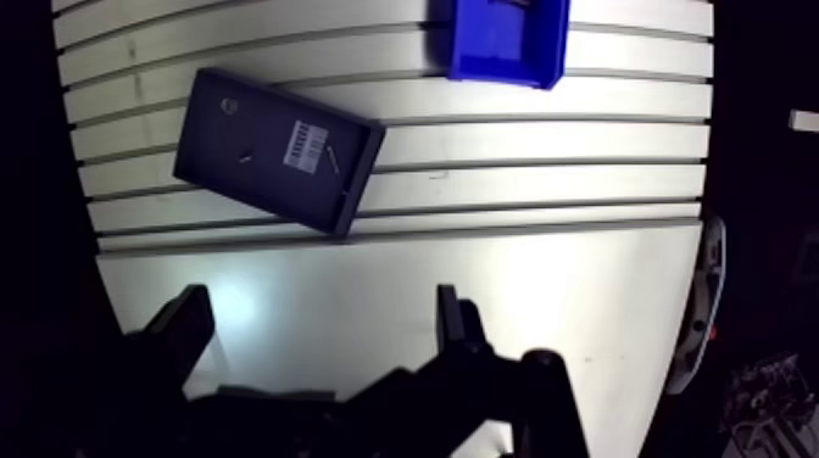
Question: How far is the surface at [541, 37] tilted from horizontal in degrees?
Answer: ~80 deg.

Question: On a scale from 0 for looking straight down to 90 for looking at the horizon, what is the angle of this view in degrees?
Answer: ~20 deg.

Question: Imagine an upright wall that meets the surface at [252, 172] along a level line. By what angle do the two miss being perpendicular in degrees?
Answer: ~2 deg.

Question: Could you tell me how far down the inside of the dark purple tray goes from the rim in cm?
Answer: ~2.4 centimetres.

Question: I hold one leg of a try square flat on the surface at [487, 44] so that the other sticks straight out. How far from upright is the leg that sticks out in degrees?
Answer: ~1 deg.

